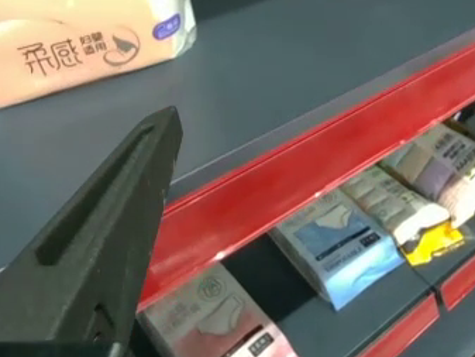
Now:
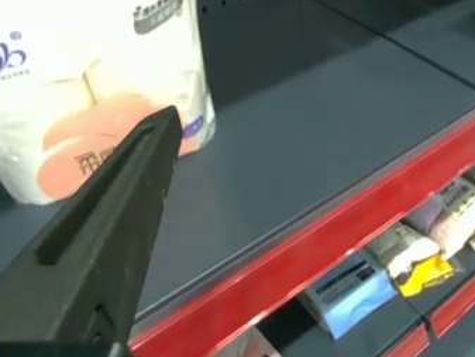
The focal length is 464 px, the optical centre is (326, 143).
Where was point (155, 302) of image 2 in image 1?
hidden
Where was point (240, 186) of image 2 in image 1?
[221, 92]
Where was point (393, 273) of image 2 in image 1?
[400, 239]
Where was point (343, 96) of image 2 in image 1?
[344, 8]
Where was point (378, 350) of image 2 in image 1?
[383, 322]
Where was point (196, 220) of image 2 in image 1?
hidden
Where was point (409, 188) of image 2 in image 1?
[423, 102]
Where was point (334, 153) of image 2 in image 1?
[334, 59]
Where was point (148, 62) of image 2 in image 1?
out of view
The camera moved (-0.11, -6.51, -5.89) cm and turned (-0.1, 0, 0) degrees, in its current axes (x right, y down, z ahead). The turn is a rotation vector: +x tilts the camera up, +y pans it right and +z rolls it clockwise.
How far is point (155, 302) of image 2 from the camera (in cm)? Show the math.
Match in image 1: hidden, so can't triangulate
Depth by eye ~ 28.1 cm
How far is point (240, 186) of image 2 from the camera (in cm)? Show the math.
Match in image 1: (221, 92)
Lens distortion: small
With the camera's turn undone = (221, 92) rotated by (0.1, 0, 0) degrees = (221, 91)
Shift in y = 91 - 186 = -95 px
Pixels from centre = 91 - 143 = -52 px
Depth = (focal length * move down - pixels from centre * move ahead) / shift = (464 * (-6.51) - (-52) * (-5.89)) / (-95) = (-3020.64 - 306.28) / (-95) = -3326.92 / (-95) = 35.0 cm
